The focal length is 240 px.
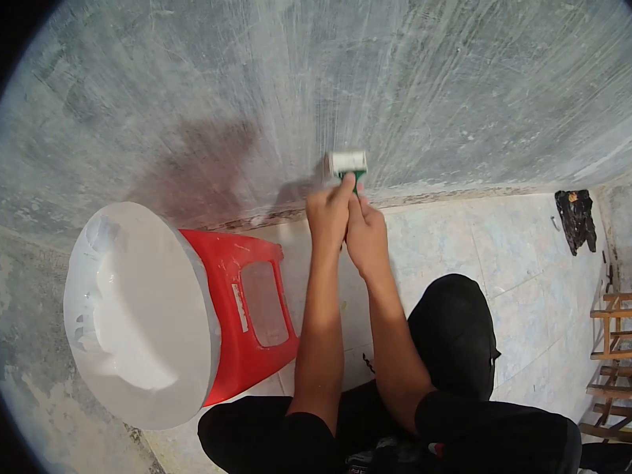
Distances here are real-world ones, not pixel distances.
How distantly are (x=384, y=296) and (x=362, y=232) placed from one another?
0.099 metres

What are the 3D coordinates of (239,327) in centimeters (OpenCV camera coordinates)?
(-9.7, 10.9, 27.4)

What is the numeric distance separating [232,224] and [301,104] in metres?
0.473

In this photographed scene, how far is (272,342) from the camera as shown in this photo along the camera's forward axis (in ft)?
2.232

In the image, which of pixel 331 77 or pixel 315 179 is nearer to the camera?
pixel 331 77

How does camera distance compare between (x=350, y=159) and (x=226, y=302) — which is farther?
(x=350, y=159)

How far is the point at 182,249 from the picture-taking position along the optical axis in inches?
7.44

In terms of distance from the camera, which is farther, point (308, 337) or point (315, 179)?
point (315, 179)

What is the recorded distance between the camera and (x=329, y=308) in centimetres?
35.5

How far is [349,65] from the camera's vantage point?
228mm

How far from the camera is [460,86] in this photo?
25.6 cm

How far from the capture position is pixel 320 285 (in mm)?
354

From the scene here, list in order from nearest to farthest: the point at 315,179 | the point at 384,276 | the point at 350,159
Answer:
the point at 384,276, the point at 350,159, the point at 315,179

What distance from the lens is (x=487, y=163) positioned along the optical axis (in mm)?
518

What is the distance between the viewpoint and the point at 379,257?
1.109 ft

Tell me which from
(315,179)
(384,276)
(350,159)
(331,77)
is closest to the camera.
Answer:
(331,77)

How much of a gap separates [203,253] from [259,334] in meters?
0.479

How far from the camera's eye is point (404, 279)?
0.733 m

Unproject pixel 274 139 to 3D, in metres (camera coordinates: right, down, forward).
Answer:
(-0.068, -0.152, 0.355)

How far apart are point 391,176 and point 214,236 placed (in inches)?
16.64

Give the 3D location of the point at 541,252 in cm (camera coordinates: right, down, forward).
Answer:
(104.9, 6.2, 77.3)

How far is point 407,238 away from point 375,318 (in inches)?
18.83

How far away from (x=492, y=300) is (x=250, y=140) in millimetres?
933
